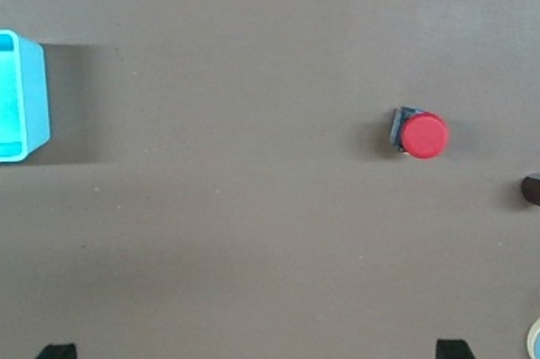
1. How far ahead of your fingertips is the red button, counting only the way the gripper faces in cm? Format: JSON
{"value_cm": 33.7}
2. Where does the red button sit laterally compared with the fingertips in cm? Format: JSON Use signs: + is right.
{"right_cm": 11.3}
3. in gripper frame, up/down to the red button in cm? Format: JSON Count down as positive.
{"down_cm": -2.9}
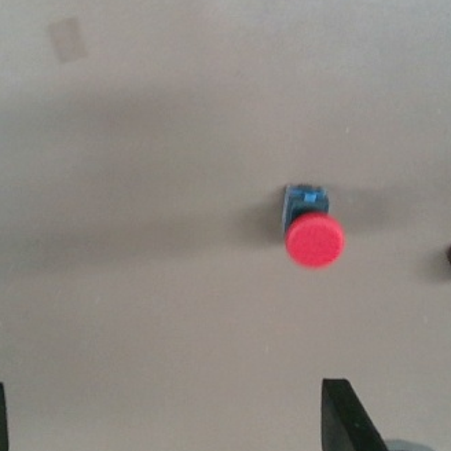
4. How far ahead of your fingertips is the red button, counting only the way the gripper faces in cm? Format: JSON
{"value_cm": 18.7}
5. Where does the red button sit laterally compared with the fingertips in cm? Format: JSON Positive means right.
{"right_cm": 8.4}
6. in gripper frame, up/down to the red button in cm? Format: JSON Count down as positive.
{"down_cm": -1.6}
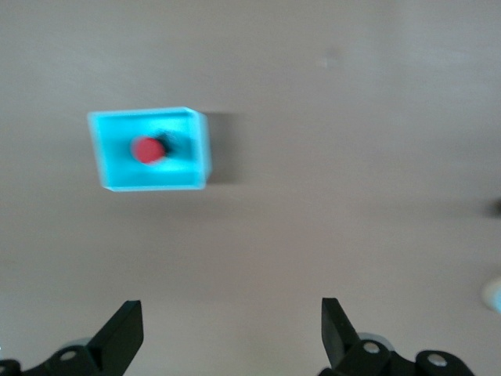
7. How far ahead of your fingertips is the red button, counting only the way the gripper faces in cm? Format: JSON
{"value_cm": 24.6}
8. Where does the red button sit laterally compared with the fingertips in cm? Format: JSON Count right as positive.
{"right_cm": -12.8}
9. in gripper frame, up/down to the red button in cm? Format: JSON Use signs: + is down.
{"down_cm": -9.5}
